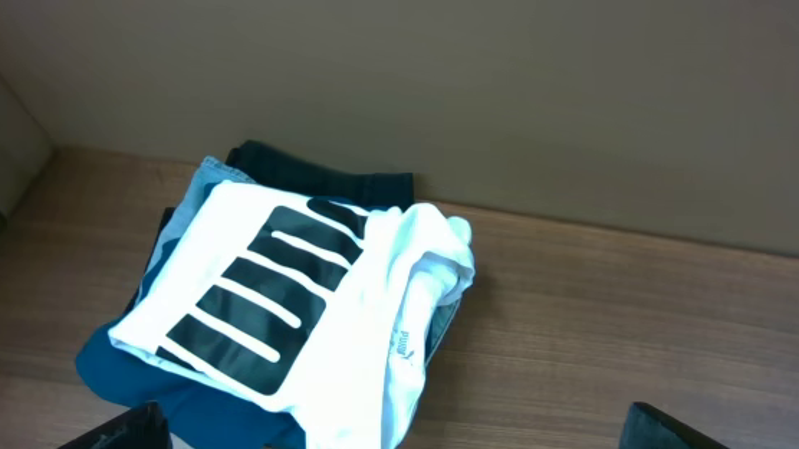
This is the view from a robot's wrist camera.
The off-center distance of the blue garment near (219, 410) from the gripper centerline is 13 cm left.
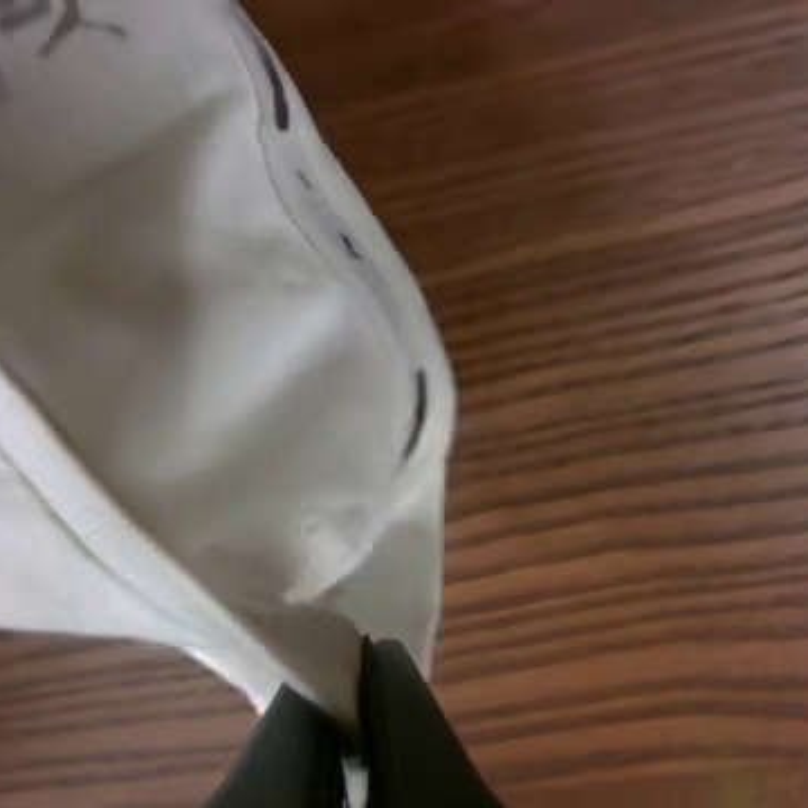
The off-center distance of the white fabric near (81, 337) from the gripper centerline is 6 cm left.
